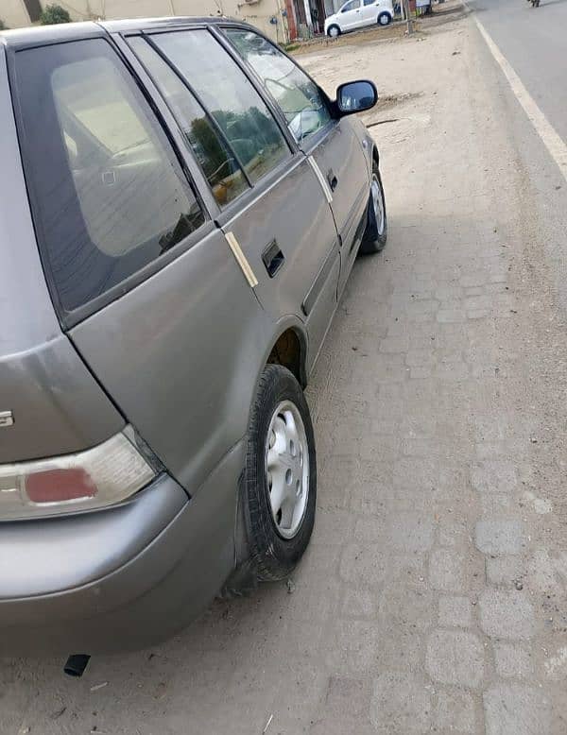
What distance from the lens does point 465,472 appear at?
2.61 m

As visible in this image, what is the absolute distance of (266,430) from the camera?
204 cm

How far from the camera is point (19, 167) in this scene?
1440mm

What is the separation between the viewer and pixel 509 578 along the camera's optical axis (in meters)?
2.11

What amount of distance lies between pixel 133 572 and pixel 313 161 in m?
2.41

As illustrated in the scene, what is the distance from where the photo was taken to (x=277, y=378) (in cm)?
221

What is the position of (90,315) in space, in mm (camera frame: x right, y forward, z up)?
(-474, 1442, 129)

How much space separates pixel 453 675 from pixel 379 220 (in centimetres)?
369

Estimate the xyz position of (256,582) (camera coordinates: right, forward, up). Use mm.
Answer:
(-93, 2039, -745)

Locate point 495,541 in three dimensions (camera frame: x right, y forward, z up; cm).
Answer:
(82, 226, -67)

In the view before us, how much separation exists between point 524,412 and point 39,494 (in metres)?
2.28

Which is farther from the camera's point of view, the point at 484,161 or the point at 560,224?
the point at 484,161

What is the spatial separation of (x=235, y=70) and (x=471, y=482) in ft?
7.18

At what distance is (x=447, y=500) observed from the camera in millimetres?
2494

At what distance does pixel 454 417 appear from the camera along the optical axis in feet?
9.72

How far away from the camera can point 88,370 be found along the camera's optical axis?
1378 millimetres

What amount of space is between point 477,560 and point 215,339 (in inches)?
51.2

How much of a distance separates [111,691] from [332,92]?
46.7 ft

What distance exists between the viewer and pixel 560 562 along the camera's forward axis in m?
2.12

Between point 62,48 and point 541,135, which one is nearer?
point 62,48

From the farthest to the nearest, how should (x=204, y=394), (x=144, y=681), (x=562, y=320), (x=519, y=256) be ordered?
(x=519, y=256), (x=562, y=320), (x=144, y=681), (x=204, y=394)

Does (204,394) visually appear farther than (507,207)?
No

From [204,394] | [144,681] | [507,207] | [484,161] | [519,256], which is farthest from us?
[484,161]
